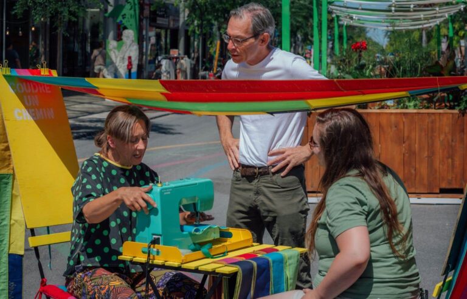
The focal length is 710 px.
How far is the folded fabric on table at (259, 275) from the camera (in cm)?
326.8
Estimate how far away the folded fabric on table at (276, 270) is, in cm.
336.8
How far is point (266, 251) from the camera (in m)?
3.50
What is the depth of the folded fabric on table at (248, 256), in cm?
336.1
